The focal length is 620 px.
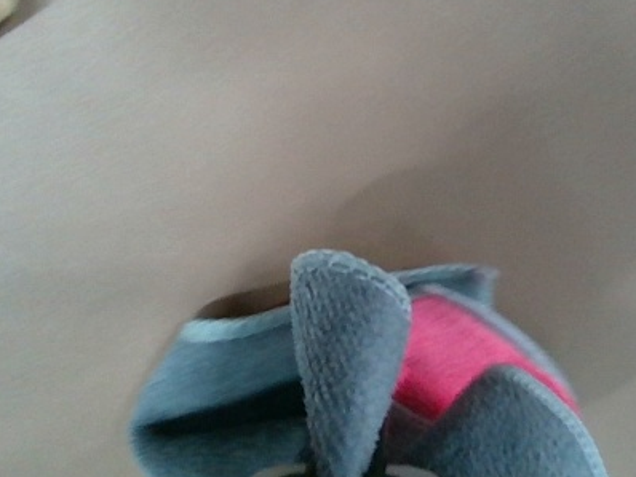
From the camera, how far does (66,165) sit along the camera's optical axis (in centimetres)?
17.4

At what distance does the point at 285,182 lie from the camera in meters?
0.182

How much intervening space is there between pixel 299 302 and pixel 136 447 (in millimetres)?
95

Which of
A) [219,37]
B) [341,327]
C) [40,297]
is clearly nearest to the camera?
[341,327]

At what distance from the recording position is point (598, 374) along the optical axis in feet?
0.726

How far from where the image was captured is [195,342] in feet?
0.637

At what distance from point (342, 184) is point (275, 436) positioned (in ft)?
0.265

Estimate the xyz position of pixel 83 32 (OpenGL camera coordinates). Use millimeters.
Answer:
(-59, 52, -163)

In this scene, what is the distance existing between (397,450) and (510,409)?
0.030 m

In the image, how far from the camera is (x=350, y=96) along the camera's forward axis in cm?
17.5

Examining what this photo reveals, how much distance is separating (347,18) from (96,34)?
6.4cm

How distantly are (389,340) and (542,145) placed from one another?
0.090 metres

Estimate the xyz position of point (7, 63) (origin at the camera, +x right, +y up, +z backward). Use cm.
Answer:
(-7.7, 4.4, -16.3)

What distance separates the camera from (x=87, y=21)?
0.162 metres

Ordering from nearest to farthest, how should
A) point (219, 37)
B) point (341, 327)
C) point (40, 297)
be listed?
point (341, 327) → point (219, 37) → point (40, 297)

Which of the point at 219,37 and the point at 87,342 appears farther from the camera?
the point at 87,342

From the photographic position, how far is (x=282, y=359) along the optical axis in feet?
0.631

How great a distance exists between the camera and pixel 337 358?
133 mm

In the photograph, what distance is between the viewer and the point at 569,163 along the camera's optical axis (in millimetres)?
189

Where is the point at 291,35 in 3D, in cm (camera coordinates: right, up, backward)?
(-0.7, 5.5, -16.7)

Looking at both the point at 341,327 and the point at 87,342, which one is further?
the point at 87,342

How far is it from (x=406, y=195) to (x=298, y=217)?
0.110 feet

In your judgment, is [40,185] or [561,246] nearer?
[40,185]
